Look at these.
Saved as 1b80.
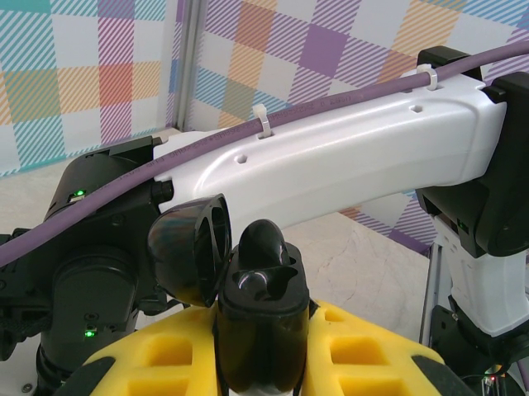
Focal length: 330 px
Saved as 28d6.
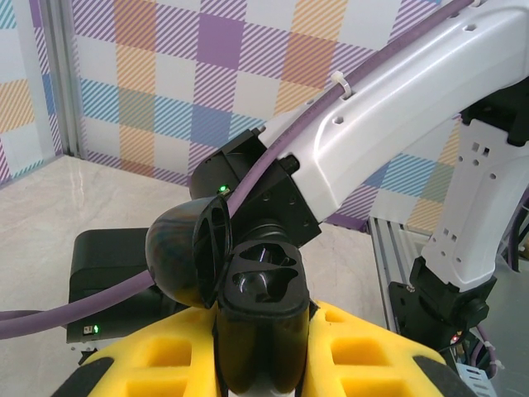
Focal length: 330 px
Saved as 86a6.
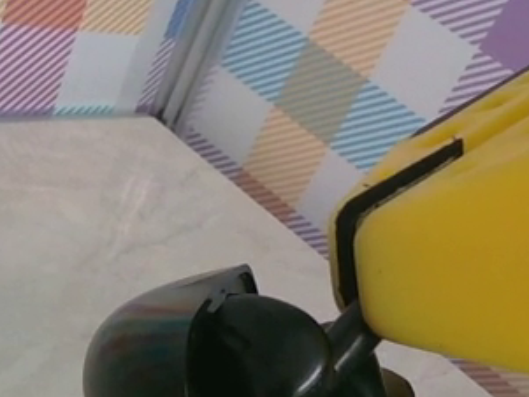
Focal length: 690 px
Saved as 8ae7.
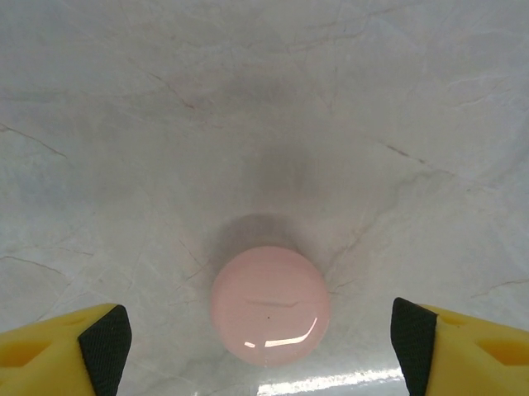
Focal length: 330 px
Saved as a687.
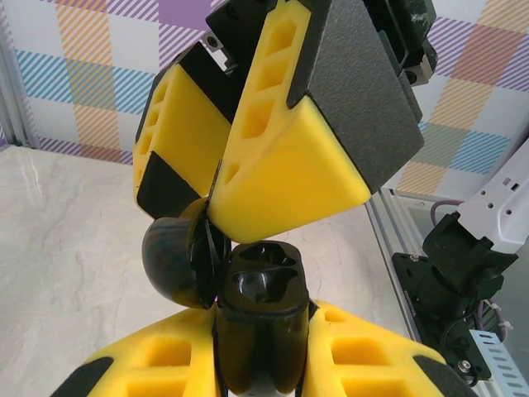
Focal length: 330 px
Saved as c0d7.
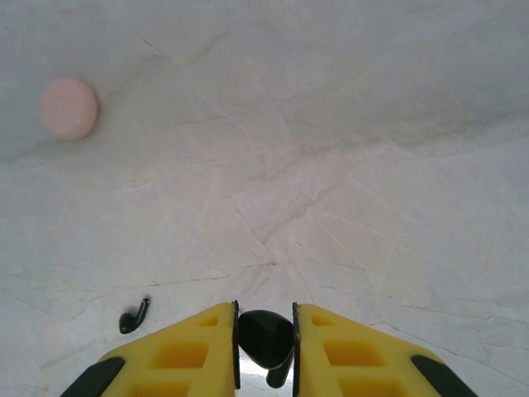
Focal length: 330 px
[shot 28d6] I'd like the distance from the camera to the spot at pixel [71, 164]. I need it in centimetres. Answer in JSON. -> {"value_cm": 71.2}
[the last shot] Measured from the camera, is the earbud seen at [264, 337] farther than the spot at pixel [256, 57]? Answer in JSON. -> {"value": false}
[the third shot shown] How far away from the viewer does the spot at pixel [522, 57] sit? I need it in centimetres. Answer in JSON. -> {"value_cm": 67.0}
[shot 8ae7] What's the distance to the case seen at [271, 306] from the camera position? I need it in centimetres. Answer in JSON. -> {"value_cm": 12.7}
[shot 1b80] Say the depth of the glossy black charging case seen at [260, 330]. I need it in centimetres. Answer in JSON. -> {"value_cm": 6.2}
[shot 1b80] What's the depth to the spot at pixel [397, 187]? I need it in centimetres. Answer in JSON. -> {"value_cm": 18.6}
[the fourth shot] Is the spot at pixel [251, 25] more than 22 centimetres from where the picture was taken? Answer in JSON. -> {"value": false}
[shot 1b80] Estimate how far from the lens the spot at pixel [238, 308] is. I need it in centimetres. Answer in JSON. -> {"value_cm": 6.3}
